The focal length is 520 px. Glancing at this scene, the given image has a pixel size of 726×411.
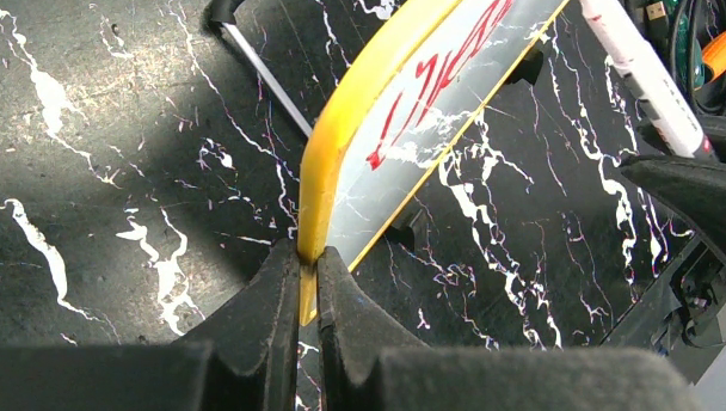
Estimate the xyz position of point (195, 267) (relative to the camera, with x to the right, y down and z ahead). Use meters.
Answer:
(-0.084, 0.031, 0.251)

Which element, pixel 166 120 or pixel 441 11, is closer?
pixel 441 11

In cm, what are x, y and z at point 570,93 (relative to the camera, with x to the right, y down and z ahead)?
(15.7, -8.6, 40.6)

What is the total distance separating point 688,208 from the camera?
0.188 meters

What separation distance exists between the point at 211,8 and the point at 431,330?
0.233m

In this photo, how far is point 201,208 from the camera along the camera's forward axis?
0.824 ft

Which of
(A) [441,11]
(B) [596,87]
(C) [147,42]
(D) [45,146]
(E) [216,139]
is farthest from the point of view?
(B) [596,87]

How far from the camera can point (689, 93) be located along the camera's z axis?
0.456 meters

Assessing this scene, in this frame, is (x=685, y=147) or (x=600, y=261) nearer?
(x=685, y=147)

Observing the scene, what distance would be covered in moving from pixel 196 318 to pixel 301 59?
147 mm

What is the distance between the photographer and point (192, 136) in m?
0.247

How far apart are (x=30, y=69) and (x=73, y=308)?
4.18 inches

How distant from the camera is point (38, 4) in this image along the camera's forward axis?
0.206 m

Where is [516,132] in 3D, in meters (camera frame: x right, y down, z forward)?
(0.108, -0.052, 0.375)

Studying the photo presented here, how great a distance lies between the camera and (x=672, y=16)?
44.6cm

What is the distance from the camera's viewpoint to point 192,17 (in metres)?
0.243

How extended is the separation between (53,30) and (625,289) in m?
0.460

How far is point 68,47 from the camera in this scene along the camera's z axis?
0.213 meters

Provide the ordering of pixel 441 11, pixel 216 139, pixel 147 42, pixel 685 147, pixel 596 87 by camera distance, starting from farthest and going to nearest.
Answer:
pixel 596 87
pixel 216 139
pixel 147 42
pixel 685 147
pixel 441 11

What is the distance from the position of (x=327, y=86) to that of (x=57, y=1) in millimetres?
139

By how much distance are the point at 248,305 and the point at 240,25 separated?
201 millimetres

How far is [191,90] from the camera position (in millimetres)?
245

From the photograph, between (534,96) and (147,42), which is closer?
(147,42)
